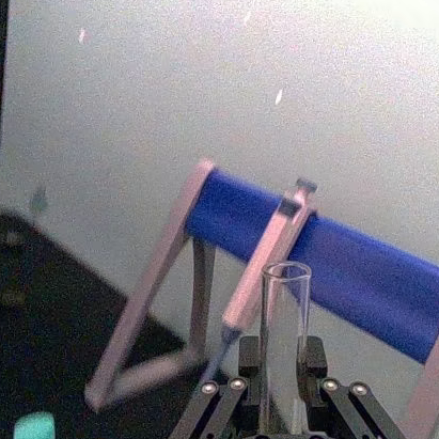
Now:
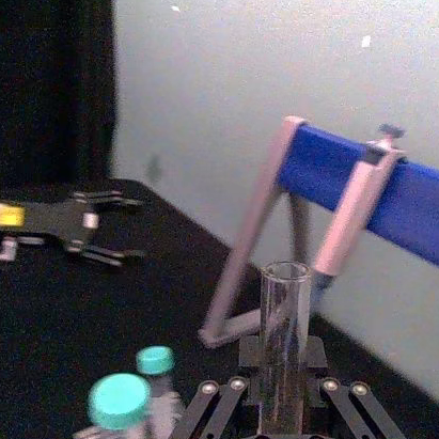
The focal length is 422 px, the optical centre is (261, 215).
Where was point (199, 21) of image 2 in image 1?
[104, 53]
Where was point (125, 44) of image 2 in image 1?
[15, 64]
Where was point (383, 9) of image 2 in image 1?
[294, 68]
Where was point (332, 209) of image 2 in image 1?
[245, 259]
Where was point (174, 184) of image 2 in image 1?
[62, 220]
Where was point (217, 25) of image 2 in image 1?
[124, 59]
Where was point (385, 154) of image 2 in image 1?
[299, 207]
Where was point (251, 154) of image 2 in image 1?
[153, 194]
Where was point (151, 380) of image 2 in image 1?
out of view
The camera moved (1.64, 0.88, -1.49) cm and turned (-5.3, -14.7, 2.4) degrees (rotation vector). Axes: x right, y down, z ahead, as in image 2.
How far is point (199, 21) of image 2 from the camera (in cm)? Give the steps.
In image 1: (104, 53)
Lens distortion: small
With the camera's turn undone = (104, 53) rotated by (5.3, 14.7, -2.4) degrees = (208, 22)
Disparity in x = 208 - 199 = 9 px, too small to triangulate
Depth by eye ~ 72.4 cm
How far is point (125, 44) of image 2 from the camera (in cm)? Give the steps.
In image 1: (15, 64)
Lens distortion: small
With the camera's turn undone = (15, 64) rotated by (5.3, 14.7, -2.4) degrees = (132, 45)
Disparity in x = 132 - 125 = 7 px, too small to triangulate
Depth by eye ~ 94.4 cm
